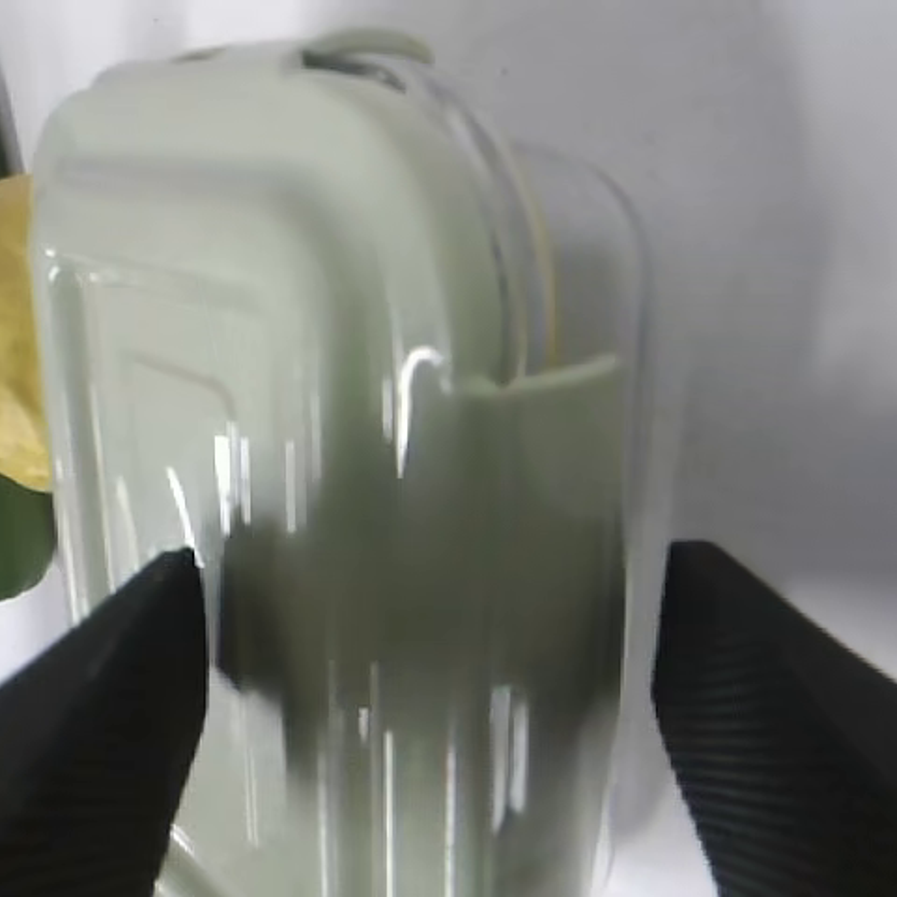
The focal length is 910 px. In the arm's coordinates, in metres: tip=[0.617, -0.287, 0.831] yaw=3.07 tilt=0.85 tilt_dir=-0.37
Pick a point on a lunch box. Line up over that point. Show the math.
Lunch box: pixel (342, 484)
Where the gripper would land: (429, 606)
Gap right in the picture: about 0.006 m, ignoring height (the point only appears left of the landing spot because of the viewpoint)
Gap up in the picture: about 0.023 m
Picture right, in the arm's axes = (cos(yaw), sin(yaw)) = (cos(3.07), sin(3.07)) = (-0.997, 0.072)
Picture up, in the arm's axes = (-sin(yaw), cos(yaw)) = (-0.072, -0.997)
Move = gap right * picture right + gap up * picture up = 0.006 * (-0.997, 0.072) + 0.023 * (-0.072, -0.997) = (-0.008, -0.022) m
New position = tip + move = (0.617, -0.287) + (-0.008, -0.022) = (0.609, -0.309) m
Length of the move = sqrt((-0.008)^2 + (-0.022)^2) = 0.023 m
Lined up already (within 0.02 m)? 0.023 >= 0.02, so no
